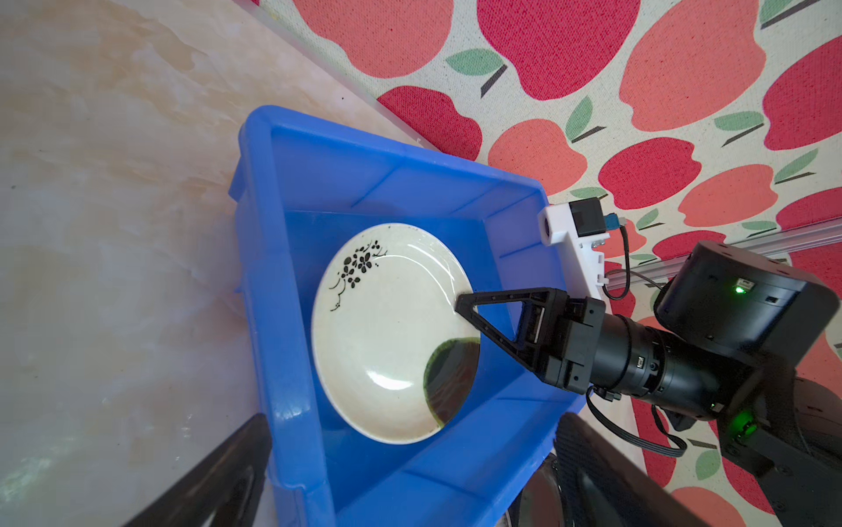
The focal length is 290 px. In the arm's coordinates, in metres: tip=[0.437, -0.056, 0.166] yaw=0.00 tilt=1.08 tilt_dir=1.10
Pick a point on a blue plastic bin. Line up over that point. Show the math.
Blue plastic bin: at (326, 180)
Where the gripper would land: (267, 418)
Error right in the image ≈ -0.005 m (measured parallel to the ground, though from here the point appears right of the landing spot)
Error up in the image ≈ 0.148 m
Image right, in the arm's axes = (cos(yaw), sin(yaw)) = (cos(0.00), sin(0.00)) = (1.000, 0.000)
Image up, in the arm's axes = (-sin(yaw), cos(yaw)) = (0.000, 1.000)
Move = error right * image right + error up * image up = -0.005 * (1.000, 0.000) + 0.148 * (0.000, 1.000) = (-0.005, 0.148) m
Goal = tip + move = (0.437, -0.056) + (-0.005, 0.148) = (0.432, 0.092) m
Length of the move = sqrt((-0.005)^2 + 0.148^2) = 0.148 m
Lined up to begin with (within 0.02 m)? 0.148 >= 0.02, so no
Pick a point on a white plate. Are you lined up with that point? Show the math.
White plate: at (396, 348)
Where the gripper would land: (267, 418)
Error right in the image ≈ 0.082 m
Error up in the image ≈ 0.047 m
Image right, in the arm's axes = (cos(yaw), sin(yaw)) = (cos(0.00), sin(0.00)) = (1.000, 0.000)
Image up, in the arm's axes = (-sin(yaw), cos(yaw)) = (0.000, 1.000)
Move = error right * image right + error up * image up = 0.082 * (1.000, 0.000) + 0.047 * (0.000, 1.000) = (0.082, 0.047) m
Goal = tip + move = (0.437, -0.056) + (0.082, 0.047) = (0.519, -0.009) m
Length of the move = sqrt(0.082^2 + 0.047^2) = 0.095 m
Lined up (within 0.02 m)? 0.095 >= 0.02, so no
